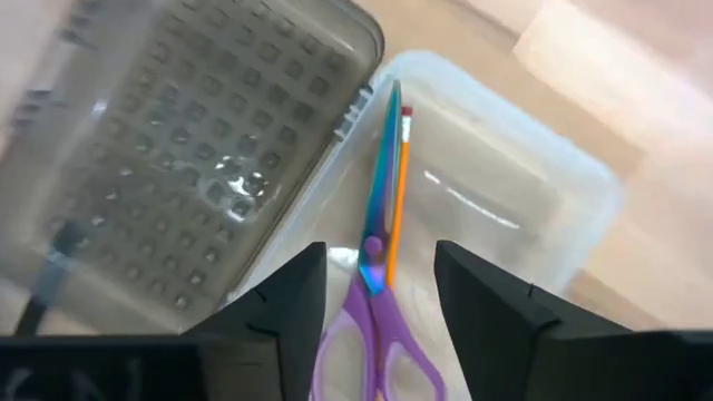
the orange pencil at pixel (400, 191) depth ... 21.0 centimeters
est. distance the orange pencil at pixel (400, 191) to pixel (360, 333) ... 9.0 centimeters
depth to pixel (683, 103) ... 20.6 centimeters
pixel (556, 173) depth value ... 21.1 centimeters
pixel (360, 333) range from camera ... 22.1 centimeters
farthest of pixel (420, 45) and pixel (515, 315) ... Pixel (420, 45)
